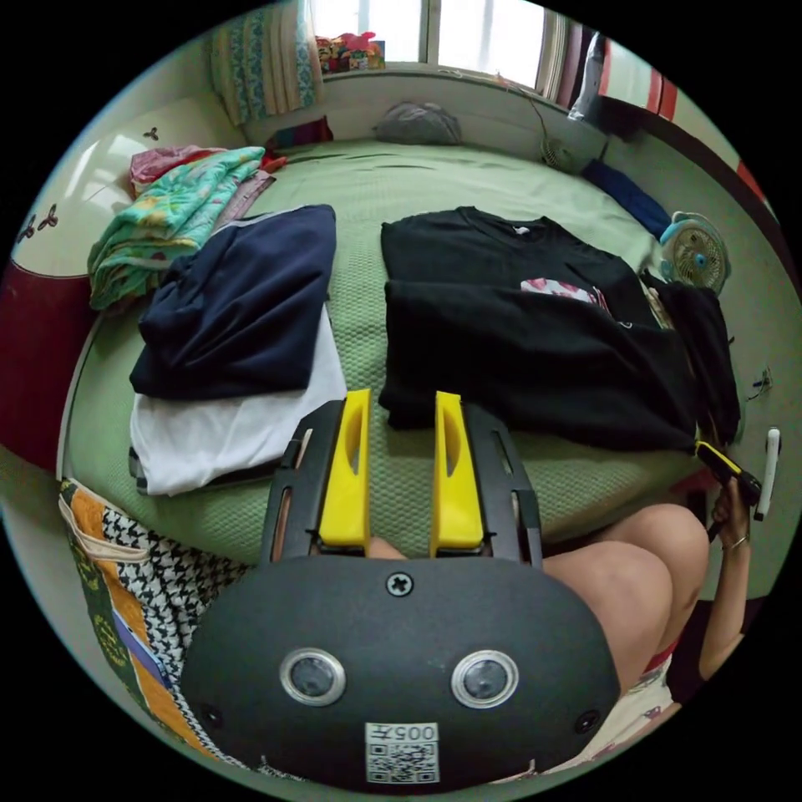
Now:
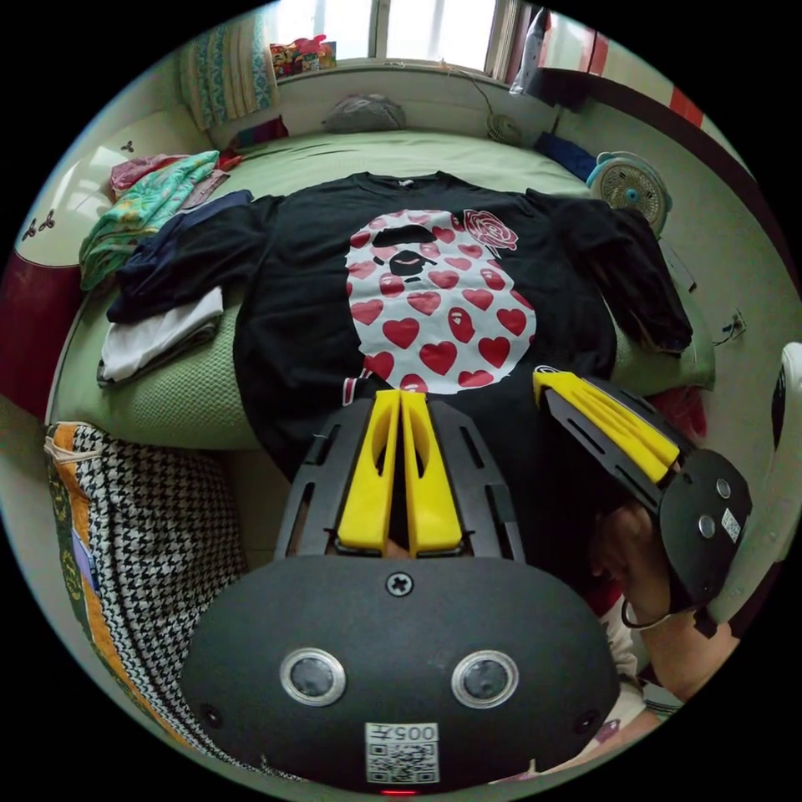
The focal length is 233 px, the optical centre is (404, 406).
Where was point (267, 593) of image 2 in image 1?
on the gripper
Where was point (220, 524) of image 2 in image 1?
hidden
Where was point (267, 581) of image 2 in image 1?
on the gripper
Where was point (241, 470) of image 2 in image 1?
hidden
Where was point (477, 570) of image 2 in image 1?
on the gripper
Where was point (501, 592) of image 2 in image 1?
on the gripper
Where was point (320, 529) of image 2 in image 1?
on the gripper
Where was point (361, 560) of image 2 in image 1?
on the gripper
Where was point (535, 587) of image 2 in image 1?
on the gripper
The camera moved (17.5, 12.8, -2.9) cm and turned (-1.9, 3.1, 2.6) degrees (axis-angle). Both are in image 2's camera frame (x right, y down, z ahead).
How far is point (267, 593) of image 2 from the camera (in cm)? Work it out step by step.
Same point in image 1: it moves with the camera, so can't triangulate
Estimated depth ≈ 4.1 cm
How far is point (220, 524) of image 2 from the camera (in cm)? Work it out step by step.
Same point in image 1: hidden, so can't triangulate
Estimated depth ≈ 44.0 cm
